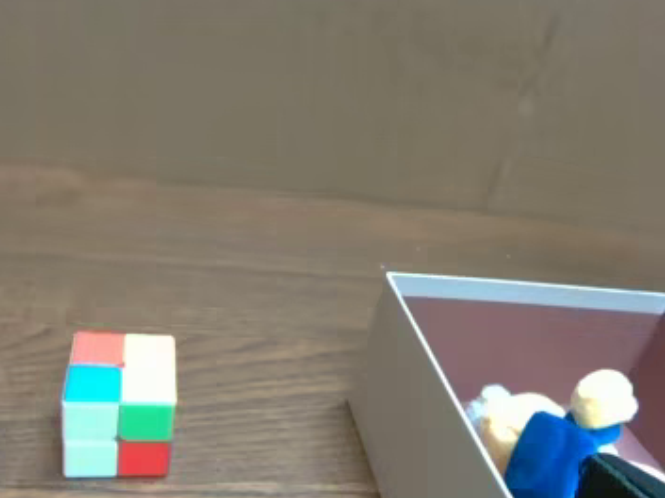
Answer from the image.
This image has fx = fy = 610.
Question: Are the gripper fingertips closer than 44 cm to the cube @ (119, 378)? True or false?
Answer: True

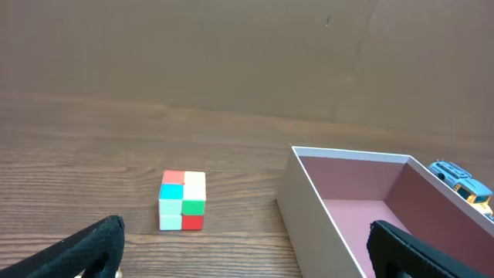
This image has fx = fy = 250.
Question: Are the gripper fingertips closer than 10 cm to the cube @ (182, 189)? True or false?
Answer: False

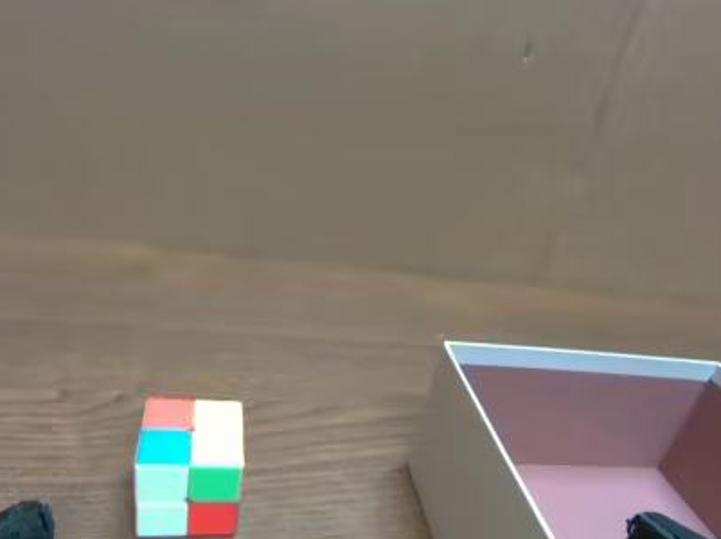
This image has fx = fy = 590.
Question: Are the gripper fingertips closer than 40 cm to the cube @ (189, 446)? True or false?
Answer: True

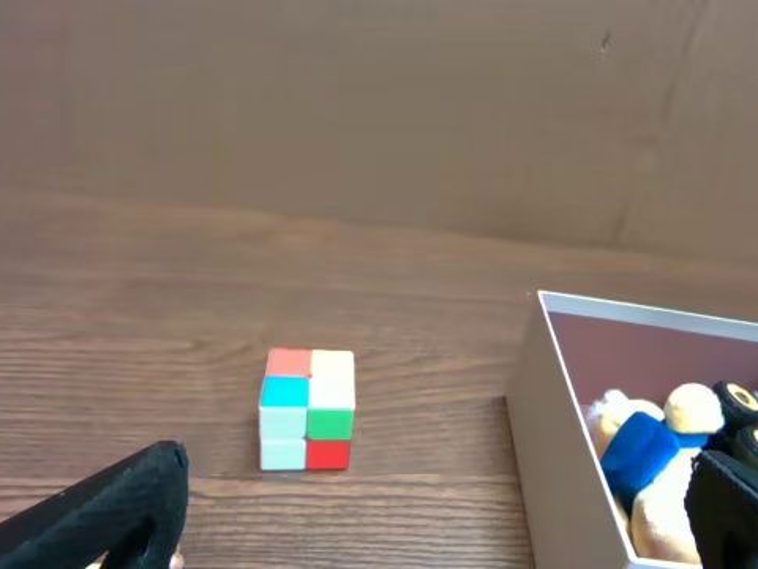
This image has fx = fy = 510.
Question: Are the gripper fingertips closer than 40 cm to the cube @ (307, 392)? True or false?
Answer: True

